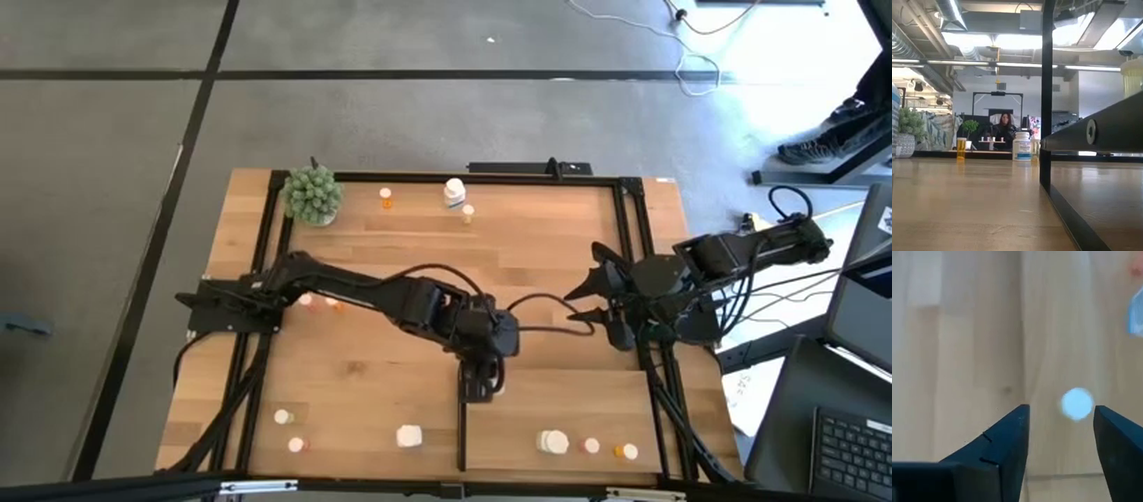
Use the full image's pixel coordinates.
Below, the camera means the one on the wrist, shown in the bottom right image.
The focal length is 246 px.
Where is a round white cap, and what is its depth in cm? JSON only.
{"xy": [1077, 403], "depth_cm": 22.7}
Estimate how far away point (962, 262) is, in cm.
35.6
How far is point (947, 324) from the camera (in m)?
0.336
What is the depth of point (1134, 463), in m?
0.070
